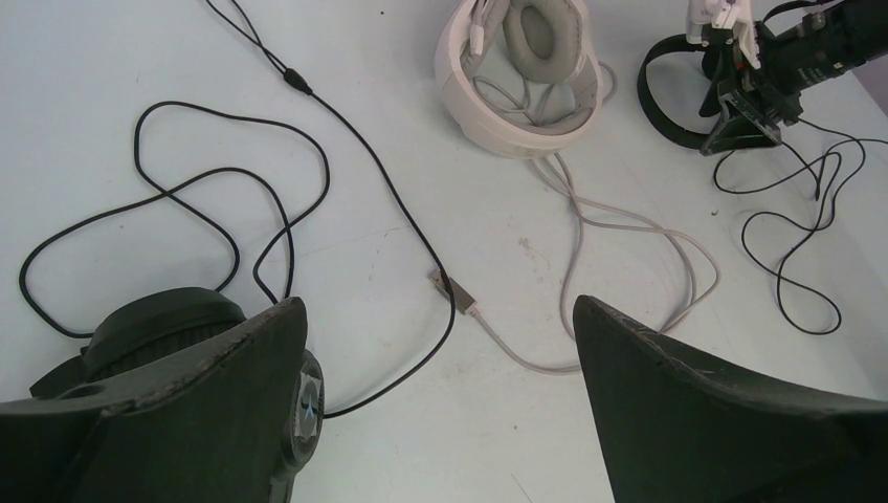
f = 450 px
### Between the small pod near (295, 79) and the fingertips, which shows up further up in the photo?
The small pod near (295, 79)

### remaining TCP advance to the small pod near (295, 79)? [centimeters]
36.2 cm

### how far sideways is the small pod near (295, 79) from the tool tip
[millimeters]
156 mm to the left

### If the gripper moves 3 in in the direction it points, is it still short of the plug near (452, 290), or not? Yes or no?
Yes

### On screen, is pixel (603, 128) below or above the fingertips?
Above

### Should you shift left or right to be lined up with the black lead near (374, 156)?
Left

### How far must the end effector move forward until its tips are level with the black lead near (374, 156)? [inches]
11.3 in

